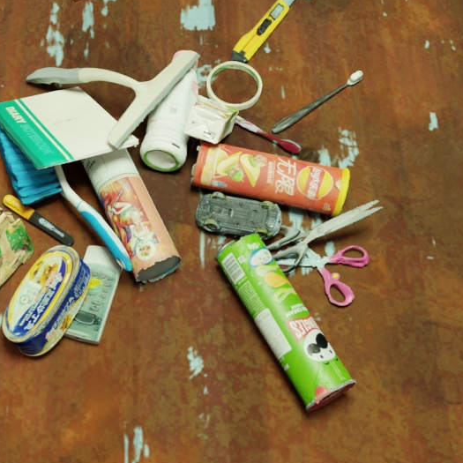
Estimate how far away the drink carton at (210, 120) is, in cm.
117.6
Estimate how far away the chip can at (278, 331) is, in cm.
105.9
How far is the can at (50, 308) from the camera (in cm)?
107.2
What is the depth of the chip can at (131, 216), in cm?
113.6
